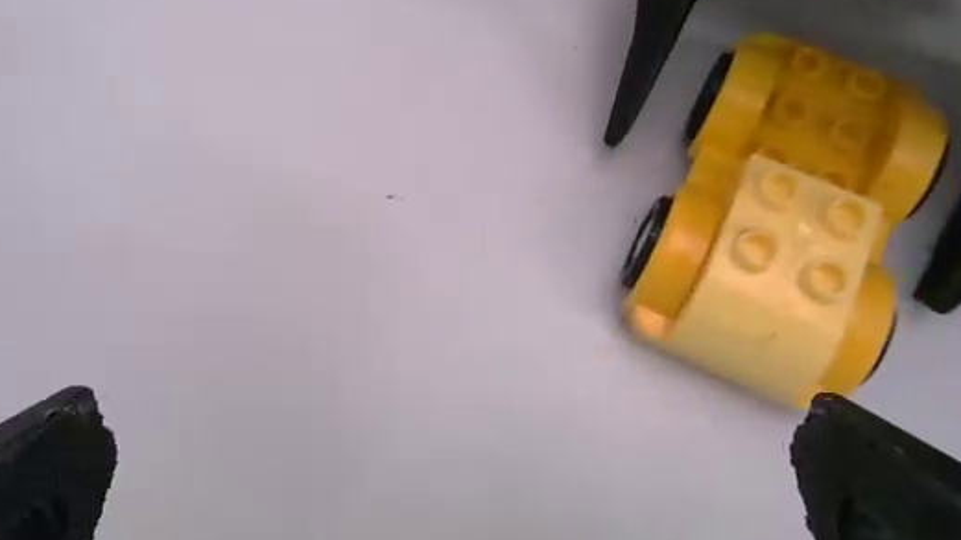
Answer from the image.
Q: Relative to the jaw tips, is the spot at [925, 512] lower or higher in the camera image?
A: Lower
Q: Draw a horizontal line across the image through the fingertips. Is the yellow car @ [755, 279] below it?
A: No
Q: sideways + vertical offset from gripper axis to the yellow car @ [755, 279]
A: Right: 6.9 cm, down: 2.0 cm
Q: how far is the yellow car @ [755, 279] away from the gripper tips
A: Approximately 9.6 cm
